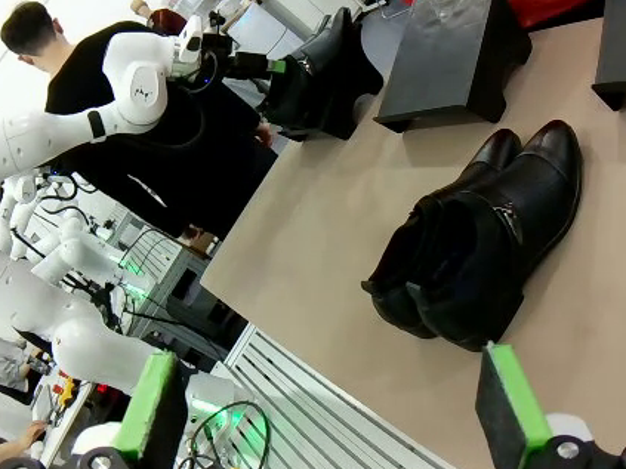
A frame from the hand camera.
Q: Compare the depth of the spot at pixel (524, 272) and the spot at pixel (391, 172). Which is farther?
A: The spot at pixel (391, 172)
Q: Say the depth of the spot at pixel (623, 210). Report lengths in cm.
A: About 45.2 centimeters
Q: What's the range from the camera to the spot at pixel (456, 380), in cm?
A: About 50.6 centimeters
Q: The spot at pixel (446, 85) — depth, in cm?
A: About 70.7 centimeters
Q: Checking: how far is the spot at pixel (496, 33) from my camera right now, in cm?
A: About 68.0 centimeters
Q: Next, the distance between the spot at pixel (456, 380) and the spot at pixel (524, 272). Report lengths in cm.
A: About 12.5 centimeters
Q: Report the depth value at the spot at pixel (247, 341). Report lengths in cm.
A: About 118.7 centimeters
